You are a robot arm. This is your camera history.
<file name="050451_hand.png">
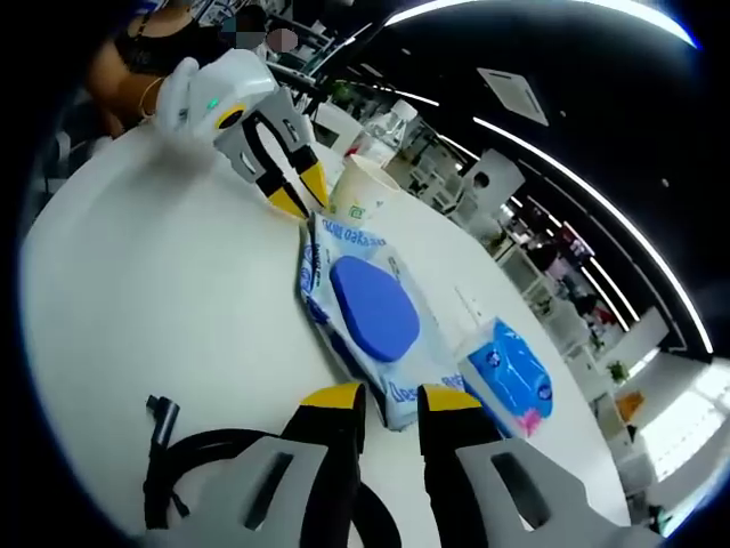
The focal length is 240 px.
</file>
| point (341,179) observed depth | 266 millimeters |
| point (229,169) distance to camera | 235 millimeters |
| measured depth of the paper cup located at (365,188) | 259 millimeters |
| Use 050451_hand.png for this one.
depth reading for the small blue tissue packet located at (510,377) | 215 millimeters |
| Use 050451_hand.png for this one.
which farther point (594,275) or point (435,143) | point (435,143) |
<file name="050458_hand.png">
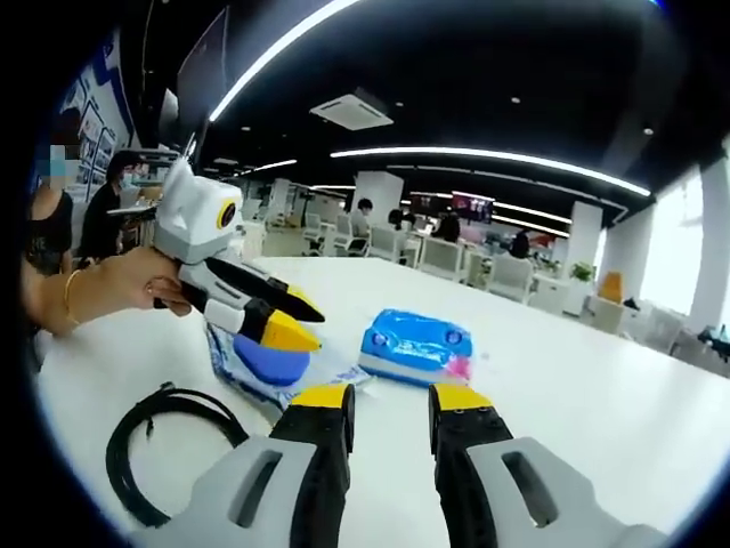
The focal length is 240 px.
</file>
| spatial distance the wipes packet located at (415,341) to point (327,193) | 5342 millimeters |
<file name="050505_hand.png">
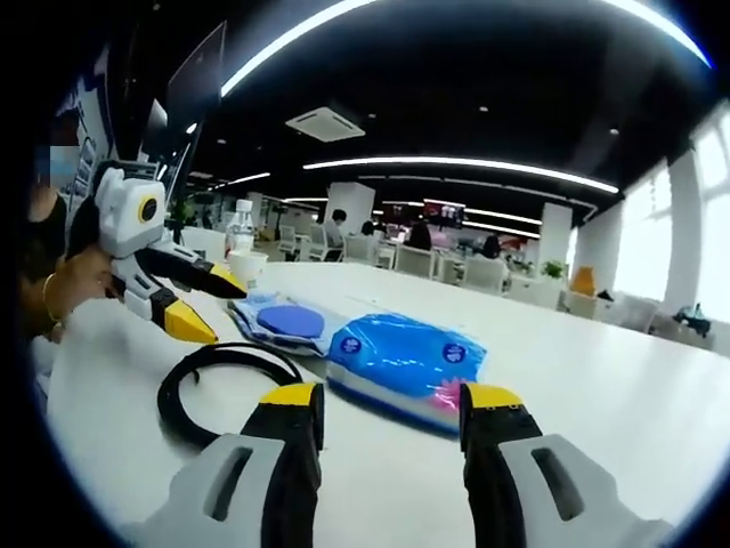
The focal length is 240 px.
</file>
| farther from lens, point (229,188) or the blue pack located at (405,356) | point (229,188) |
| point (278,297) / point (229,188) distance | 6225 millimeters |
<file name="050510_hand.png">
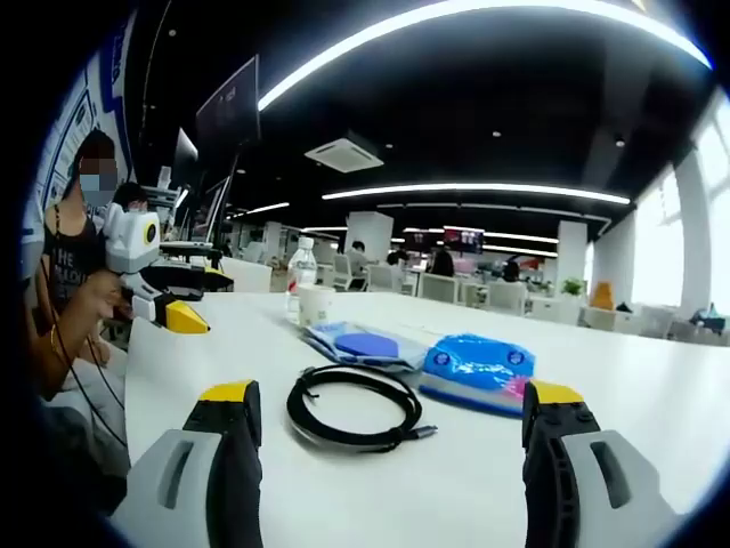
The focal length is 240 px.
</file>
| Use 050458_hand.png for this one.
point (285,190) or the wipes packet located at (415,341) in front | the wipes packet located at (415,341) |
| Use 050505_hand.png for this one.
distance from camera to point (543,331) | 512 millimeters |
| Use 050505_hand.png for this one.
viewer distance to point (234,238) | 381 millimeters |
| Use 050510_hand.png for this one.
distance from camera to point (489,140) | 3001 millimeters |
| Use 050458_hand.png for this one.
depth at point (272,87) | 2398 millimeters |
